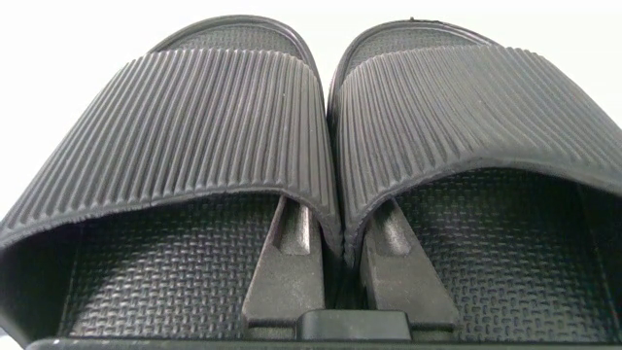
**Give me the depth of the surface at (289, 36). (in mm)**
146

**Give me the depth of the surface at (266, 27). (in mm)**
152

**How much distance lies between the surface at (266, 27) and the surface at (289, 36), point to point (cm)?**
1.4

